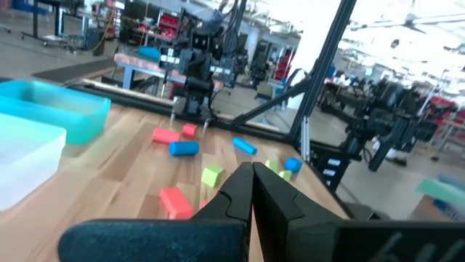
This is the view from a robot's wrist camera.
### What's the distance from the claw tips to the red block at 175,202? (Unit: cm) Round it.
28

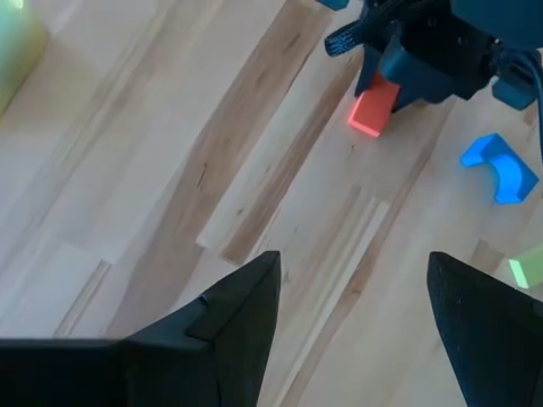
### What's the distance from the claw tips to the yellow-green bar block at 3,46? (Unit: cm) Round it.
29

